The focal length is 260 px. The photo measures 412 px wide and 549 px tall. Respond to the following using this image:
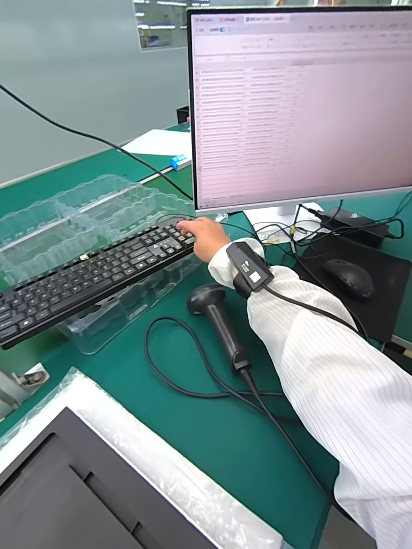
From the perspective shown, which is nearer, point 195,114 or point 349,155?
point 195,114

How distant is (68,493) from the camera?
278 mm

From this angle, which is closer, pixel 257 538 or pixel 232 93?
pixel 257 538

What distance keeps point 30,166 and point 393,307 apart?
1.154 meters

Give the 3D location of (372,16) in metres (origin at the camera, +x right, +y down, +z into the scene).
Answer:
(0.246, -0.381, 0.380)

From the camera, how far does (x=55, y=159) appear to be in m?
0.956

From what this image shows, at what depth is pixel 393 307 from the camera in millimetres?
501

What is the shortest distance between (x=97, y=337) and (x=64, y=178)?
783 mm

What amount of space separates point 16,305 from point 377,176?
2.810 feet

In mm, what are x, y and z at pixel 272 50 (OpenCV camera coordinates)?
(99, -331, 380)

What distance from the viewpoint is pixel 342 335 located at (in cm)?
26.8

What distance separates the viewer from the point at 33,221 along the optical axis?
0.720 metres

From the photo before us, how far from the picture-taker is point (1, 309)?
1.337 feet

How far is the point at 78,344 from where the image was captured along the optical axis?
44.6 cm

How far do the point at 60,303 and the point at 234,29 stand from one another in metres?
0.477

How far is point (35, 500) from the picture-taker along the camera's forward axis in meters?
0.277

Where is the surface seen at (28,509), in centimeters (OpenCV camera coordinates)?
(-18.6, 24.6, 27.0)

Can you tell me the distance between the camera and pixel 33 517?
0.870 feet

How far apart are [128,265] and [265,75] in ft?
1.254

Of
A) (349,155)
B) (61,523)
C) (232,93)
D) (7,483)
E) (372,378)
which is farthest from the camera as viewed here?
(349,155)

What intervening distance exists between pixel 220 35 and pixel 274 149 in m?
0.190

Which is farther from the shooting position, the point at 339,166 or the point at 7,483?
the point at 339,166

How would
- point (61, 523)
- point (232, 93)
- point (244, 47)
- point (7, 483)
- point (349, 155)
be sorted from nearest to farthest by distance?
point (61, 523)
point (7, 483)
point (244, 47)
point (232, 93)
point (349, 155)
